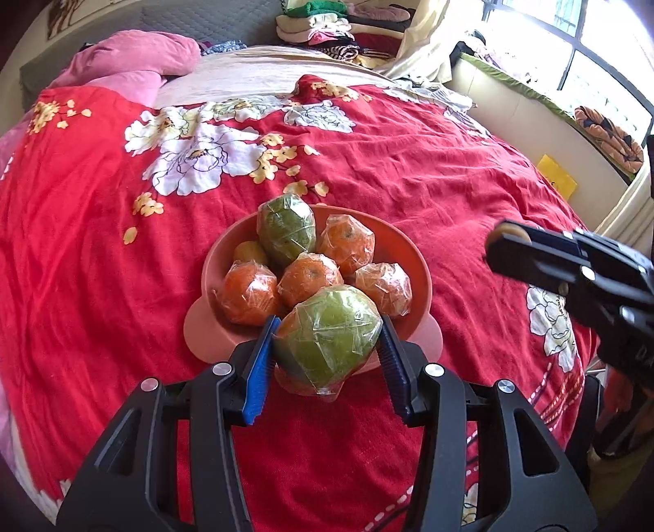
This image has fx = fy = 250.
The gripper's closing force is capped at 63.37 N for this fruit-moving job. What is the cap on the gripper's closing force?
The closing force is capped at 63.37 N.
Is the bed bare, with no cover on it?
No, a red floral cover is spread over it.
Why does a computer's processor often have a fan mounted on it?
The fan carries heat away so the processor doesn't overheat and slow down.
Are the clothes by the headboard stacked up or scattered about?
stacked in a pile
how far the red flowered bedspread seen at [409, 163] from the salmon-pink plastic fruit bowl seen at [417, 270]
Tell me briefly.
About 16.5 cm apart.
In this picture, how far from the camera is point [225, 206]? Tell me briefly.
Maybe 20.6 cm.
Is the red flowered bedspread seen at [409, 163] more distant from the camera than 21 cm? Answer yes or no.
Yes.
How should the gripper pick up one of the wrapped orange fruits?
Close the jaws gently around the middle of the fruit so it isn't bruised and the slippery wrap doesn't slide.
Measured from the camera, is point [381, 354] farther than the salmon-pink plastic fruit bowl seen at [417, 270]? Answer yes or no.
No.
